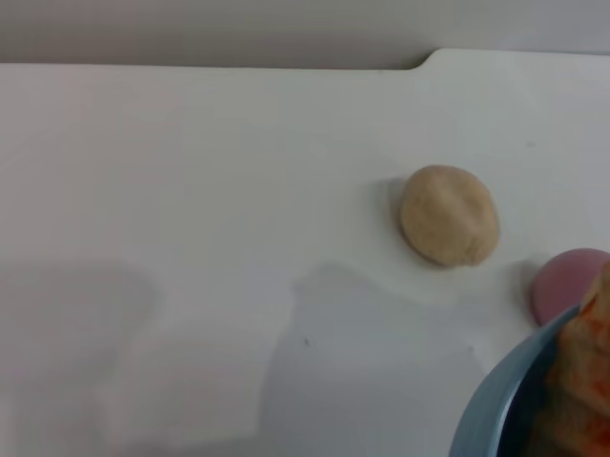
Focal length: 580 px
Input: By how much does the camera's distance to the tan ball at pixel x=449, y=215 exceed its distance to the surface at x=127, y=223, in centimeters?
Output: 5
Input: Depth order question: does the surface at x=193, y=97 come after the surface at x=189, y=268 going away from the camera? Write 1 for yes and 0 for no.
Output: 1
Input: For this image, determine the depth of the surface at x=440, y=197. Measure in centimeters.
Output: 34
